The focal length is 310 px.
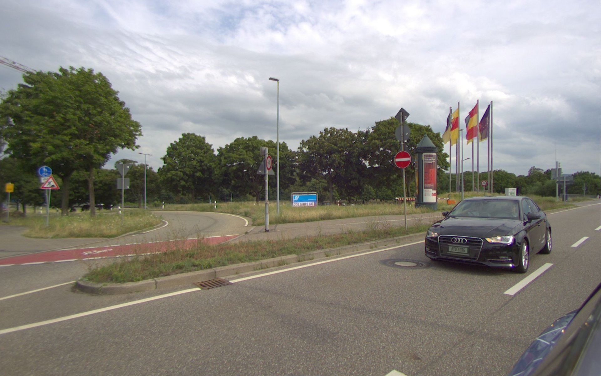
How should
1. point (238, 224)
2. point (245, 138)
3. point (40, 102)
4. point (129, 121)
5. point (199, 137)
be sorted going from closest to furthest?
point (238, 224)
point (40, 102)
point (129, 121)
point (245, 138)
point (199, 137)

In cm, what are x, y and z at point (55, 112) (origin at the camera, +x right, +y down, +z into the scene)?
(-1967, -561, 2539)

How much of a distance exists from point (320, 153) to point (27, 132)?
114 ft

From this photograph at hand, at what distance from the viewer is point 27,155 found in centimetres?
2782

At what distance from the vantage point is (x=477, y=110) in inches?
2523

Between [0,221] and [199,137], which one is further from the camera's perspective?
[199,137]

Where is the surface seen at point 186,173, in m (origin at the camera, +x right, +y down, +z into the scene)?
(-19.30, -1.89, 54.44)

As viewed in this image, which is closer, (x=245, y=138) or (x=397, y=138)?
(x=397, y=138)

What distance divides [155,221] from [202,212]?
11624 mm

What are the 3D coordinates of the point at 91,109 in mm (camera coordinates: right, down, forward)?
(-16039, -5636, 24355)

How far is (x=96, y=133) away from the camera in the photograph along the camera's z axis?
84.7ft

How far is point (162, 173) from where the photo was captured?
2077 inches

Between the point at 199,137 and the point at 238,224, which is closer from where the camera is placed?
the point at 238,224

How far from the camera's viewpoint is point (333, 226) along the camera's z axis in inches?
501

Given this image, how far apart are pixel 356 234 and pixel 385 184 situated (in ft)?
141

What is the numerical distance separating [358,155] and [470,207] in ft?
134

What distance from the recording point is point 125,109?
2976 cm

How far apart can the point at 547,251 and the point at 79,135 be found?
30600 millimetres

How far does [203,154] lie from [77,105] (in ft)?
94.0

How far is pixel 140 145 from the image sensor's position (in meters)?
29.1

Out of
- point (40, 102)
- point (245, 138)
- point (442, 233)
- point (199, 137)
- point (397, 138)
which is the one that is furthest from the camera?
point (199, 137)

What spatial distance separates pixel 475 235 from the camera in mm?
5862

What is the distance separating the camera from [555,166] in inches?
1936
